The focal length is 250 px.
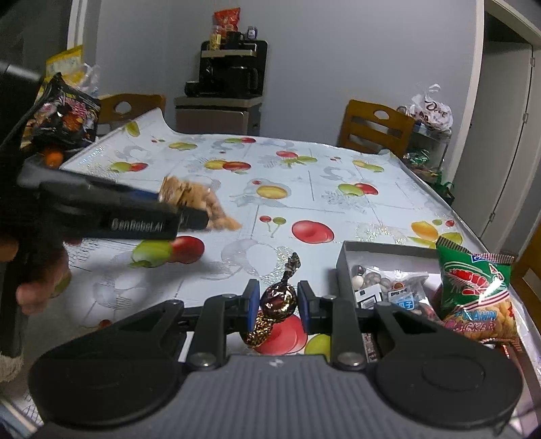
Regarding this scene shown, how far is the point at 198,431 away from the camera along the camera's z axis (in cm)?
3.3

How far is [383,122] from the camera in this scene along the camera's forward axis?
1224 mm

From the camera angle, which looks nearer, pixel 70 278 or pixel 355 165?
pixel 70 278

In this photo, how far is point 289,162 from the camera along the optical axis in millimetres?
582

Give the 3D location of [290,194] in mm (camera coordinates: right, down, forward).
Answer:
(27, -56, 442)

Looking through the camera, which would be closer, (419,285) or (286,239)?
(419,285)

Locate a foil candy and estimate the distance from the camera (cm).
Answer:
[278, 299], 14.1 cm

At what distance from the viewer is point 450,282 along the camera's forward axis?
20.5cm

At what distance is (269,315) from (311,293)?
0.036m

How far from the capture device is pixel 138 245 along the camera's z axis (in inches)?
11.34

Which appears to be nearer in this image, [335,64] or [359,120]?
[335,64]

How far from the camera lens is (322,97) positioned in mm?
1338

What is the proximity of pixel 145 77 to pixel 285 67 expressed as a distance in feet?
2.881

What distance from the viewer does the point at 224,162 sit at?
0.547 meters

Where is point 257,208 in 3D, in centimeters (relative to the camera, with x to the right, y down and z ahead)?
(-2.8, -2.8, 39.1)

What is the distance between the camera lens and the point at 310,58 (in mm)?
1220

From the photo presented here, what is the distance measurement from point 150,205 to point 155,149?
1.887 feet

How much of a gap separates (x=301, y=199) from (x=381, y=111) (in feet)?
3.801

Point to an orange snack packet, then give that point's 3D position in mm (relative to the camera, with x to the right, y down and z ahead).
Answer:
(198, 201), at (-66, -21, 208)
